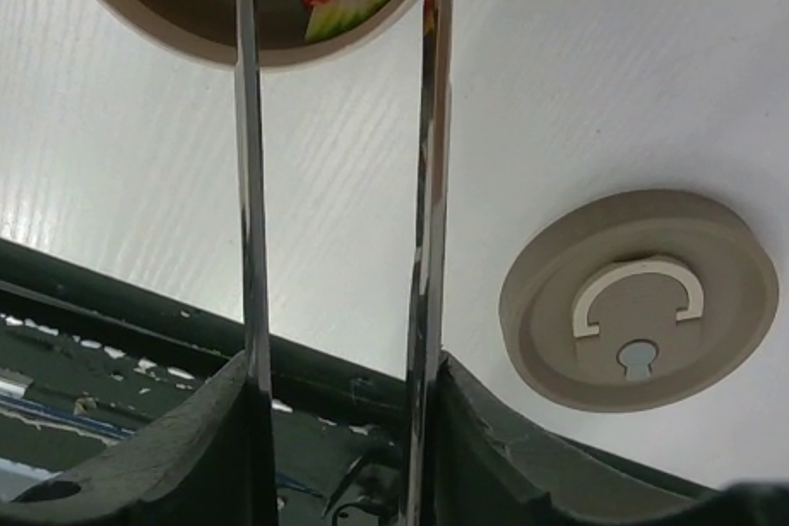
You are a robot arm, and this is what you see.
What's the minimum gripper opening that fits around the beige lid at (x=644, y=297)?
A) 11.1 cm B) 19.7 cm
A
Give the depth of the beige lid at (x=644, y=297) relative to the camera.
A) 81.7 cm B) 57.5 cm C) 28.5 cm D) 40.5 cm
C
